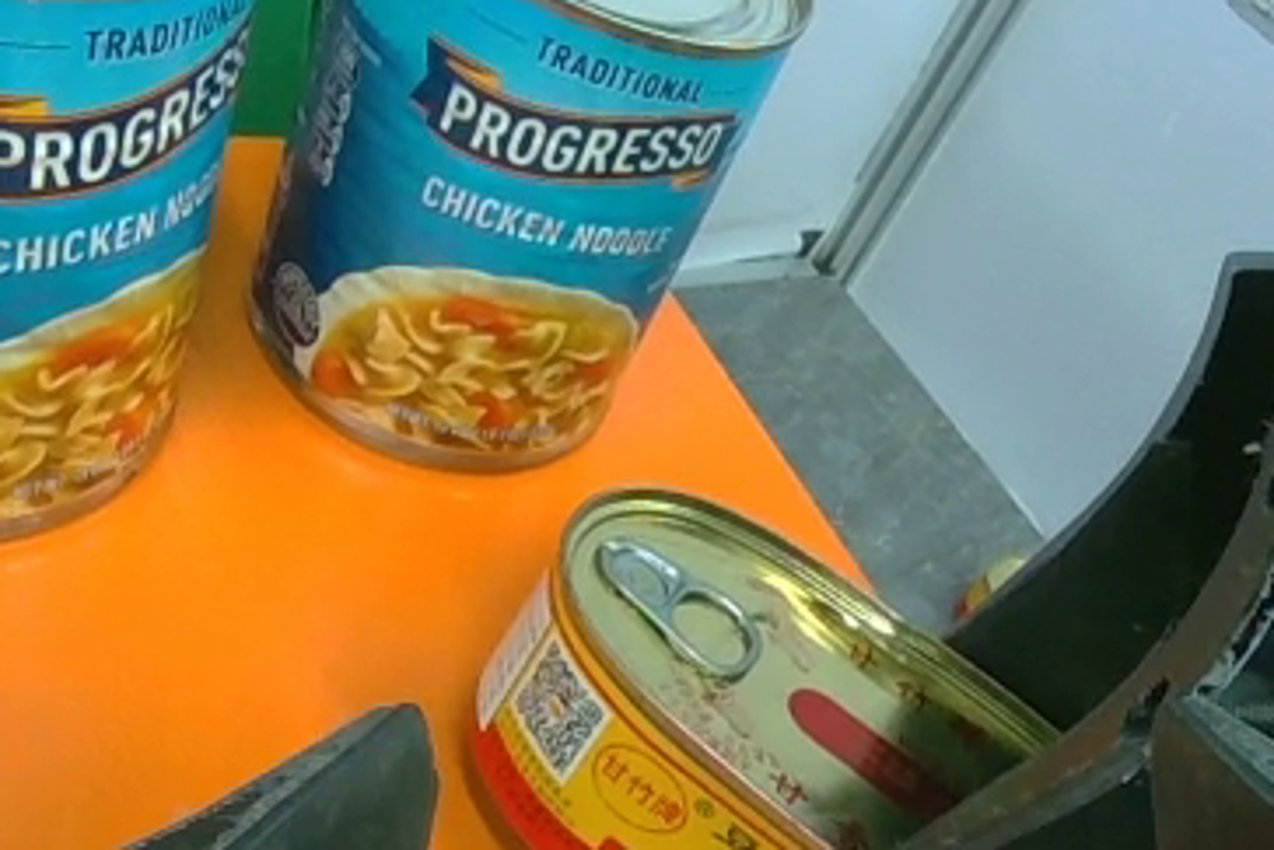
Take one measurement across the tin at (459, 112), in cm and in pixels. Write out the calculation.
True span ≈ 7.4 cm
Endpoints: (321, 42), (692, 231)
Apparent span = sqrt((692 - 321)^2 + (231 - 42)^2) = 416 px
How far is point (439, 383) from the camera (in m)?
0.273
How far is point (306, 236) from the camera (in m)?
0.264
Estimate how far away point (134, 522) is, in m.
0.249
